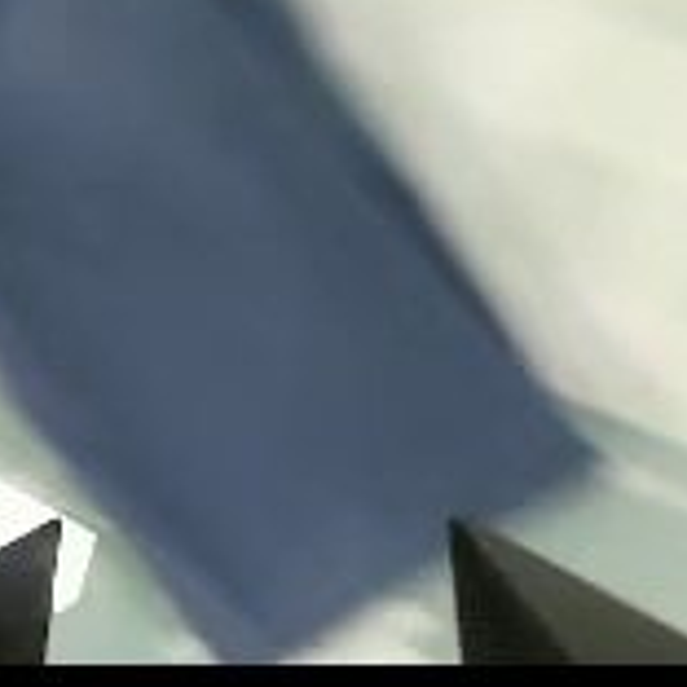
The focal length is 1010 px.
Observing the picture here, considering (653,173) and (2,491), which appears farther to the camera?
(2,491)

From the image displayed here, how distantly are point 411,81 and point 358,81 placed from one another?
0.77 inches

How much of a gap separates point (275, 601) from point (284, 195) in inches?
6.75

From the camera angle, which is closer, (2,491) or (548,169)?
(548,169)

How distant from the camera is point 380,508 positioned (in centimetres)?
39.8

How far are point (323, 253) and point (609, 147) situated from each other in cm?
10.8

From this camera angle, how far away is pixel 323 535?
41.1 cm

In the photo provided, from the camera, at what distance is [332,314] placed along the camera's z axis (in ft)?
1.272

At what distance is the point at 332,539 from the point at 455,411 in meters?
0.078

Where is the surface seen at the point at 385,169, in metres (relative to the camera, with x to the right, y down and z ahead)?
(0.015, -0.063, 0.368)

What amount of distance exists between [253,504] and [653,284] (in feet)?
0.592

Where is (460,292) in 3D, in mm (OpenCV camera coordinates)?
(42, -18, 369)

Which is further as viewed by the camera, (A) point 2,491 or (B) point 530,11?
(A) point 2,491

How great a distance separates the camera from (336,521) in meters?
0.407

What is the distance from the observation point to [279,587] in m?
0.425

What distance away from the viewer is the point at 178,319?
41.1 cm

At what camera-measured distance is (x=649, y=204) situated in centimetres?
33.9

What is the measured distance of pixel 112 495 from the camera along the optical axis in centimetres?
44.4

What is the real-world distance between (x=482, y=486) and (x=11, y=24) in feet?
0.880

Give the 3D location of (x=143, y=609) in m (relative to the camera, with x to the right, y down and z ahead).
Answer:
(-0.092, 0.122, 0.455)

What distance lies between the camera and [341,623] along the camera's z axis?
0.419 m
